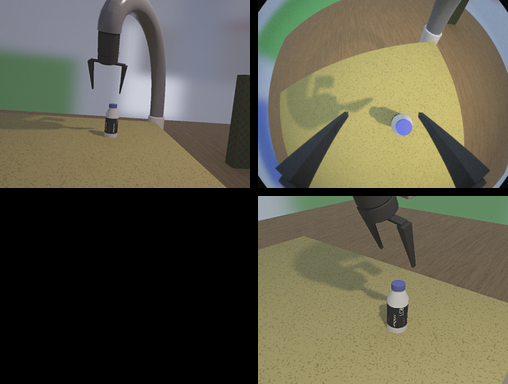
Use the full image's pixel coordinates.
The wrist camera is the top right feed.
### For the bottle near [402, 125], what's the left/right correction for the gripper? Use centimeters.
right: 3.3 centimeters

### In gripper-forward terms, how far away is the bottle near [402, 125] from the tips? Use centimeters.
2.6 centimeters

